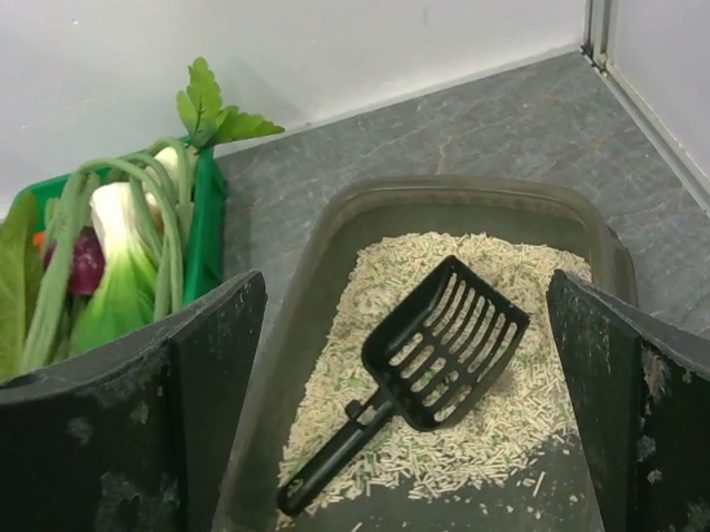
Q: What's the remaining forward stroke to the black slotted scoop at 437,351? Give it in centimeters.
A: 9.7
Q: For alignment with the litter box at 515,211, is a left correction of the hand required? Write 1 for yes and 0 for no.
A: 0
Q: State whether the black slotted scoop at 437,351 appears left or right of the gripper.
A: right
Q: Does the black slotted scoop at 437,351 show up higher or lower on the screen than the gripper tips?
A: lower
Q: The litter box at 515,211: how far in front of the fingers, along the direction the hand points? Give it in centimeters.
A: 19.0
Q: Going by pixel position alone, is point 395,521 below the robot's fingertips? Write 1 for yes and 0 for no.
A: 1
